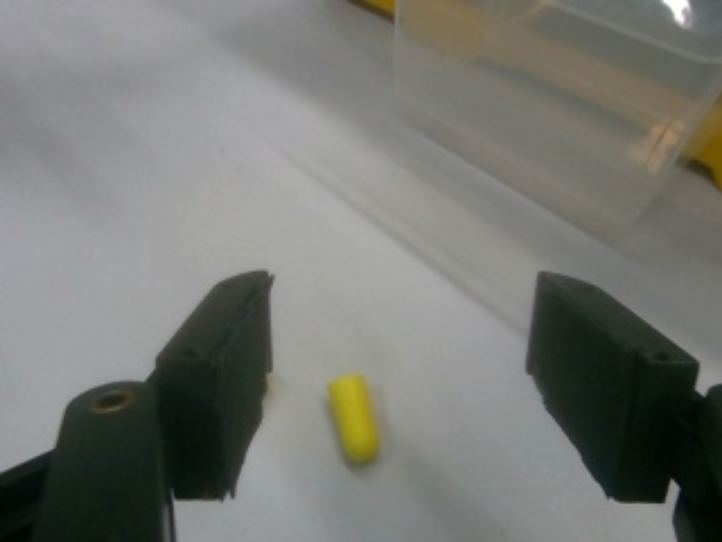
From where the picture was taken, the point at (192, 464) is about 7 cm away.
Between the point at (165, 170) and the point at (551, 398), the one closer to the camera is the point at (551, 398).
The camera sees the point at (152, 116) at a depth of 25 cm.
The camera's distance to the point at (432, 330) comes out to 18 cm.
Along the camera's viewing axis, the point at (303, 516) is 14 cm out.
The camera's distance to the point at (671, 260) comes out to 20 cm.
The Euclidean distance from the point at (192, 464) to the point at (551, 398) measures 6 cm.
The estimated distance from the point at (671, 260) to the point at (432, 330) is 10 cm.
